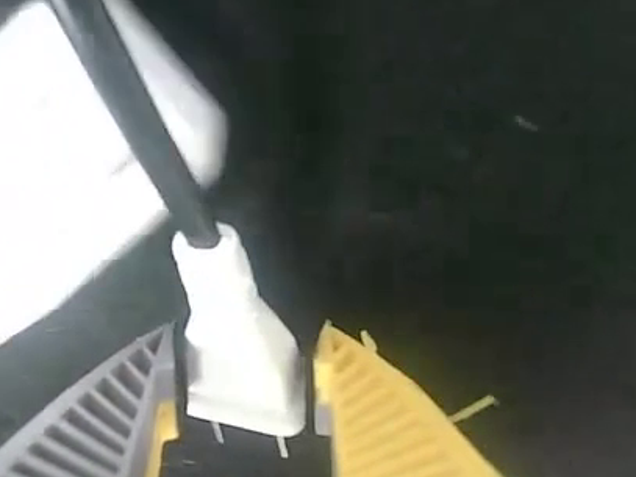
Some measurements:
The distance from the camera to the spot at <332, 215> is twelve centimetres.
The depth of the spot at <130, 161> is ten centimetres.
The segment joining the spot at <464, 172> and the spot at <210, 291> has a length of five centimetres.
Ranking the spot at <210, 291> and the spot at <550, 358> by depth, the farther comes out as the spot at <550, 358>.
